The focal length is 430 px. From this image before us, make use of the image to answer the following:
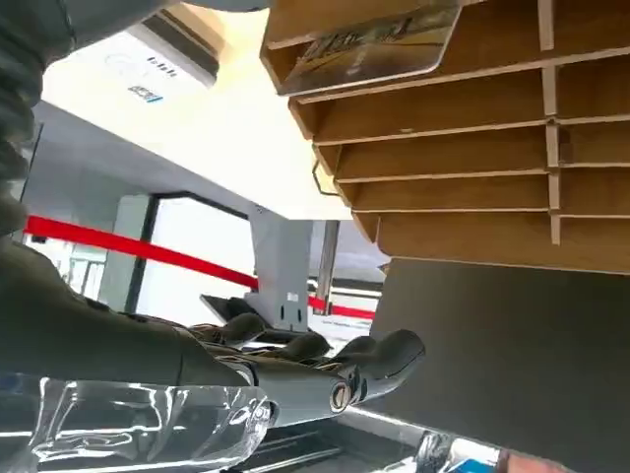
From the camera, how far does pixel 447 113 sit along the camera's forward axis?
0.591 feet

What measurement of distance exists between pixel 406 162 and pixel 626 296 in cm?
16.7

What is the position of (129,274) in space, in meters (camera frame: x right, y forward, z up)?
(-1.643, 3.756, -0.336)

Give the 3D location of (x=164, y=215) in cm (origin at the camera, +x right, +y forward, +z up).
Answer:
(-133.3, 377.8, 18.7)

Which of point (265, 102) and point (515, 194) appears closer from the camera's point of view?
point (515, 194)

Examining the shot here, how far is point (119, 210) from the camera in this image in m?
4.025

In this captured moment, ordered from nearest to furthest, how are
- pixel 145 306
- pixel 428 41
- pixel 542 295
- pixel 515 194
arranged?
1. pixel 428 41
2. pixel 515 194
3. pixel 542 295
4. pixel 145 306

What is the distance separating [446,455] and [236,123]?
562.6 centimetres

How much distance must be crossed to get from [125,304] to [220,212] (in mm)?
1144

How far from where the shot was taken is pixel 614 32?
13.1cm

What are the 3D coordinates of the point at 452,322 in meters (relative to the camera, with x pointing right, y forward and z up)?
(0.094, 0.291, -0.059)

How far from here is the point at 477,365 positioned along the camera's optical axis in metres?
0.268

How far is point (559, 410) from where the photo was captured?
0.770ft

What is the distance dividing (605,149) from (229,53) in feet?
0.849

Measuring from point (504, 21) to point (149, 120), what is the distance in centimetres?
39.5

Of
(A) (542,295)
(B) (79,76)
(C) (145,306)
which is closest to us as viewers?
(A) (542,295)

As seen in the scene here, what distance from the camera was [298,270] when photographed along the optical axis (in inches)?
65.83

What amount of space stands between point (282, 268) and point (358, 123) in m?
1.420

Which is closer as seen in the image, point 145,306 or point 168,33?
point 168,33

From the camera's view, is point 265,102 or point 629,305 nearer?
point 629,305

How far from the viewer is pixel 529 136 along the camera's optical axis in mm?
183

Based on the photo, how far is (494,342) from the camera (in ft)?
0.891

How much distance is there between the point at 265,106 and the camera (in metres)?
0.393
